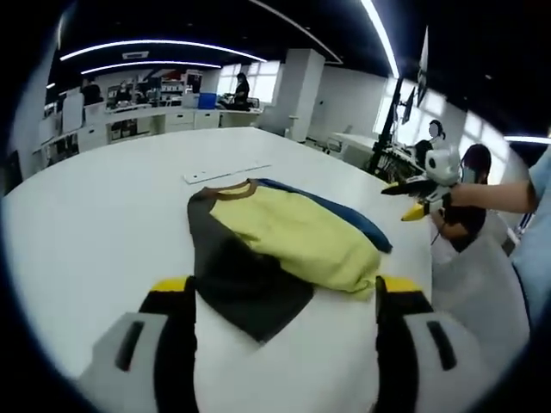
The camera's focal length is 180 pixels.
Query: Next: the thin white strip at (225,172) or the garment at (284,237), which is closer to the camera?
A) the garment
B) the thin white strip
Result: A) the garment
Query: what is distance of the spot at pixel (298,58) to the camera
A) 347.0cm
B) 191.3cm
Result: A) 347.0cm
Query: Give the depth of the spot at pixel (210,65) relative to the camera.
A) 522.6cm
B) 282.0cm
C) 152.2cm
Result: A) 522.6cm
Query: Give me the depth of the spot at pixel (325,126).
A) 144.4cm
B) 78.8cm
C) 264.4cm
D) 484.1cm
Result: D) 484.1cm
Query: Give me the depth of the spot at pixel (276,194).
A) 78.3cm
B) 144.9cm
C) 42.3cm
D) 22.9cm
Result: C) 42.3cm
